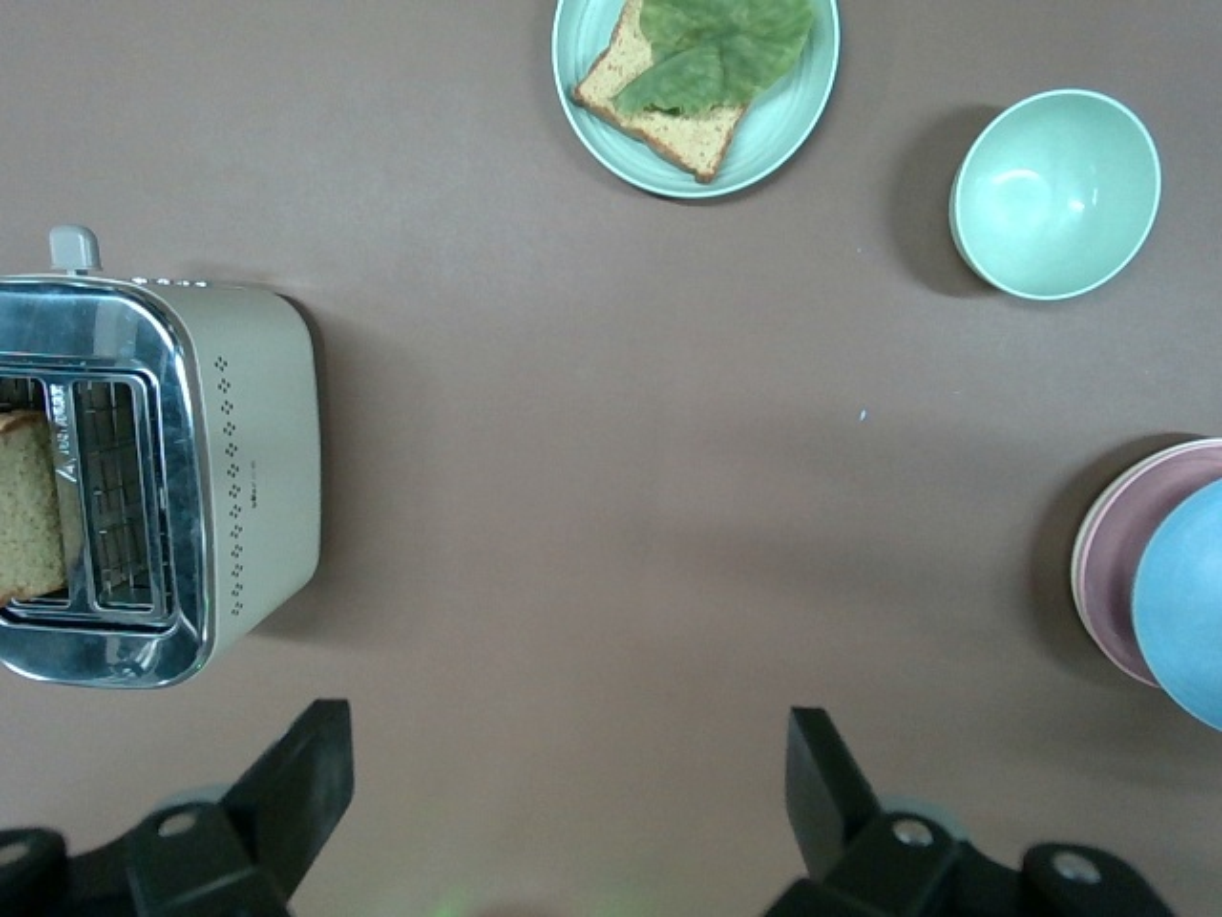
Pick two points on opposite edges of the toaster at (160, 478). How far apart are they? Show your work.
Actual size ≈ 25.4 cm
Endpoints: (160, 277), (160, 684)
Apparent size = 684 - 277 = 407 px
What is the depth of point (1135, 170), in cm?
49.8
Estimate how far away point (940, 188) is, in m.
0.539
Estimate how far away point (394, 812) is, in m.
0.666
